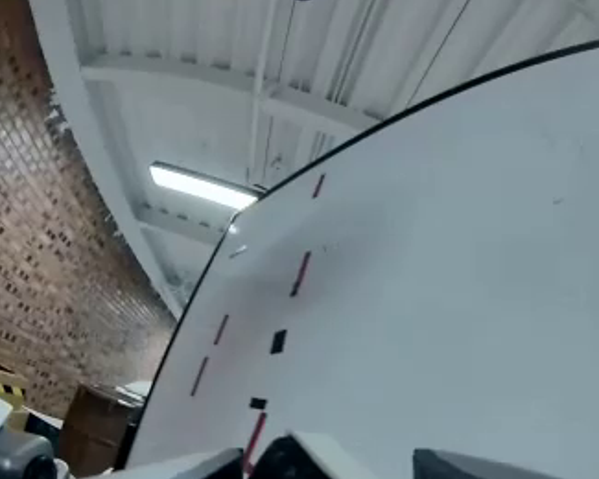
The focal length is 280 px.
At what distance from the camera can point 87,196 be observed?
2.126 metres

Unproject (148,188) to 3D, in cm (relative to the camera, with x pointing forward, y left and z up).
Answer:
(286.6, 158.1, 58.3)

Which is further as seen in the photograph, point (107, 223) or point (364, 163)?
point (107, 223)

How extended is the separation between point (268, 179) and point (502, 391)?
233.1 centimetres

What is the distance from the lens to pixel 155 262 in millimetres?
3664

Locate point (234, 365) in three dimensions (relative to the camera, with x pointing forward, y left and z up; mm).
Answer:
(313, 82, -150)

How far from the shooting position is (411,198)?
0.923 feet

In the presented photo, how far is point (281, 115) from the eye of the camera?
1641mm

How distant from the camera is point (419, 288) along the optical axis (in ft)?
0.652

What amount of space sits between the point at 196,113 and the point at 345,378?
226.5cm

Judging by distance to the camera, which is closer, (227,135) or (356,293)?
(356,293)

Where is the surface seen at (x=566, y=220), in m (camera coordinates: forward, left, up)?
(0.145, -0.178, 0.025)

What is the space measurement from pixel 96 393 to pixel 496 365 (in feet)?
6.639

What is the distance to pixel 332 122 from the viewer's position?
158.9 centimetres

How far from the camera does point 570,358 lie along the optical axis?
0.311ft

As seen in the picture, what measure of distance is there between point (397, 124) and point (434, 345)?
0.379m

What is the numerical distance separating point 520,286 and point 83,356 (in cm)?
343.5

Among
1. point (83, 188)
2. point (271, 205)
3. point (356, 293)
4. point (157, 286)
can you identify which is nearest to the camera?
point (356, 293)

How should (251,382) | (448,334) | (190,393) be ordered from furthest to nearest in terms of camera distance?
(190,393) → (251,382) → (448,334)

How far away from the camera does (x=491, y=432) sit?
0.324 feet

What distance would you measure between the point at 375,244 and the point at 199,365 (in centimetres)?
31.5

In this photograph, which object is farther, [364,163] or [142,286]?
[142,286]

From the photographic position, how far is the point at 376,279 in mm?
238
